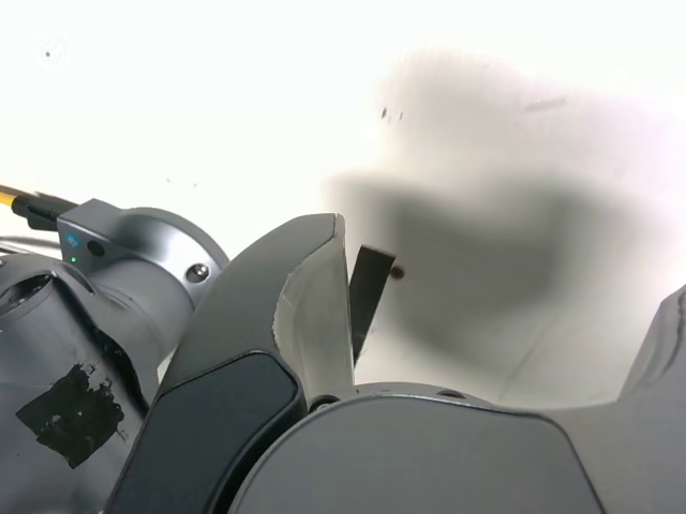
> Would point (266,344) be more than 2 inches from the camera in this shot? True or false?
True.
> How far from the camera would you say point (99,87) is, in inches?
That's 8.8 inches.
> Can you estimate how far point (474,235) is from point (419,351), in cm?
My estimate is 8.7 centimeters.
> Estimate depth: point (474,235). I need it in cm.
About 21.2 centimeters from the camera.
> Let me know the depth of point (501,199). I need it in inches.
About 7.9 inches from the camera.
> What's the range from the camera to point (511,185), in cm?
That's 19.5 centimeters.
